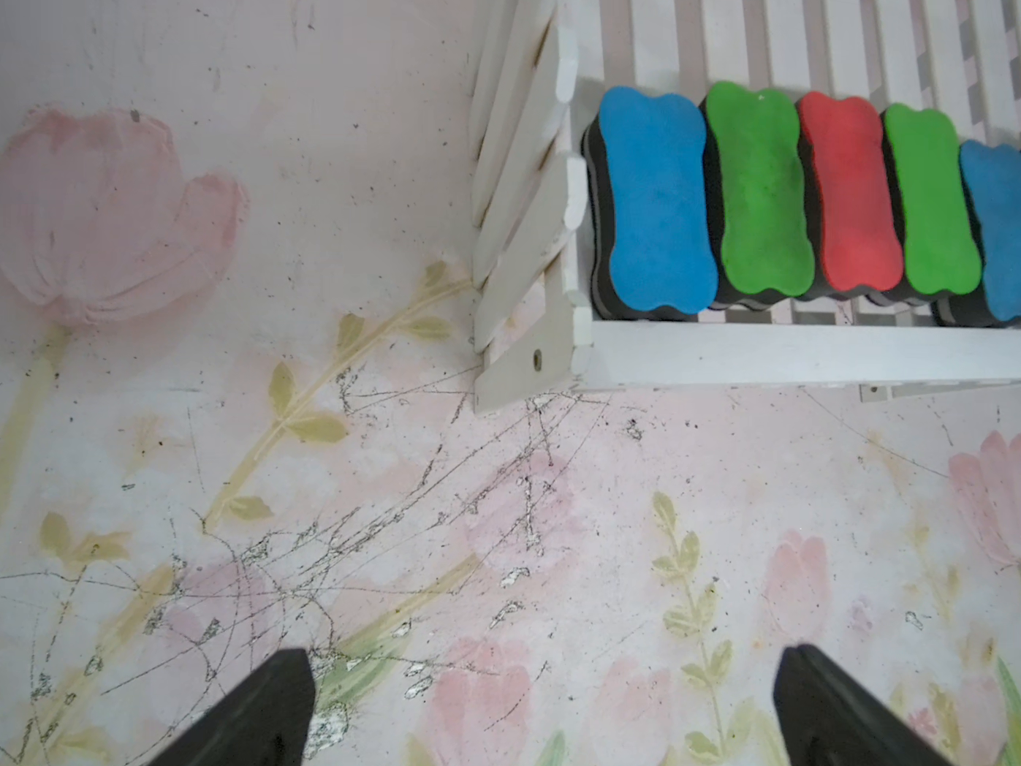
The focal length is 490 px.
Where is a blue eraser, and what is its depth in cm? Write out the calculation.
Position in the image: (644, 142)
Edges: (644, 95), (657, 319)
Size in the image = √((657 − 644)² + (319 − 95)²) = 224 px
True size ≈ 7.0 cm
Distance = focal length × true size / size in the image = 490 × 7.0 / 224 = 15.3 cm
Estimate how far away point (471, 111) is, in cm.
28.7
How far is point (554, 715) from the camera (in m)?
0.283
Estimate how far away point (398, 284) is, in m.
0.284
